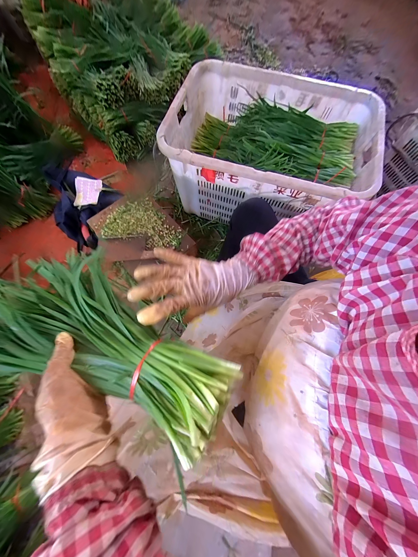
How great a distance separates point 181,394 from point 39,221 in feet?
3.713

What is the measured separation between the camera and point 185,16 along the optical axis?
1327 mm

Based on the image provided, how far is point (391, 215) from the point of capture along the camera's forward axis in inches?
8.52

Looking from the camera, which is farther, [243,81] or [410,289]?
[243,81]

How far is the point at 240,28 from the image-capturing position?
1.150 m

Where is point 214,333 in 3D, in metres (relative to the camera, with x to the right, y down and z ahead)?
(0.019, 0.183, 0.620)

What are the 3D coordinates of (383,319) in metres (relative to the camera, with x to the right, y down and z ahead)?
(0.142, 0.033, 0.153)

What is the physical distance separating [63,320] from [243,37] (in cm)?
172.8

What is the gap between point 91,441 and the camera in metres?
0.190

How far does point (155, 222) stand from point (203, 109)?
50.3 centimetres

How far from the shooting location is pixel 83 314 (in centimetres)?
26.0

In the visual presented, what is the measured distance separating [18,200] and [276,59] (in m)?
1.538

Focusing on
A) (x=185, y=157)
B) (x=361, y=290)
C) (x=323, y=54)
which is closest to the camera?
(x=361, y=290)

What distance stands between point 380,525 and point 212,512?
0.952 ft

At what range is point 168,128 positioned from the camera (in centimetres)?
59.2

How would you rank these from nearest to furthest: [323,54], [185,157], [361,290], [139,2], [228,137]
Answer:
[361,290] < [185,157] < [228,137] < [139,2] < [323,54]

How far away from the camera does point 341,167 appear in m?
0.641

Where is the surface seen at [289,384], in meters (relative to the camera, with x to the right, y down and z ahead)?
(0.084, 0.111, 0.196)

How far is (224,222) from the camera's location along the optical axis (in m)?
0.863

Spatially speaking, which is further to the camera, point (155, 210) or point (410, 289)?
point (155, 210)

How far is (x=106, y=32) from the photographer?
93.8 cm

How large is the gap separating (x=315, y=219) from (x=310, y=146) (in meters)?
0.554

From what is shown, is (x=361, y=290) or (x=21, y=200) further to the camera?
(x=21, y=200)
